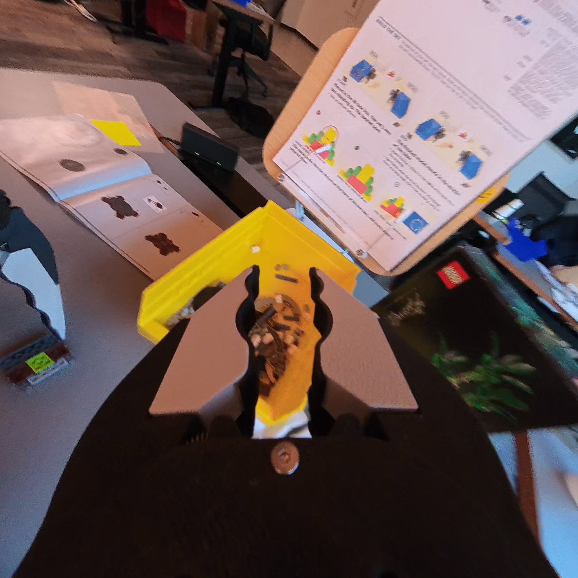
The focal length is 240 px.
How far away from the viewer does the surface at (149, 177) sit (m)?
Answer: about 0.480 metres
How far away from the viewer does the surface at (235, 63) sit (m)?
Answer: about 2.587 metres
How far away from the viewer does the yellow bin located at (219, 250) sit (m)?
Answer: about 0.362 metres
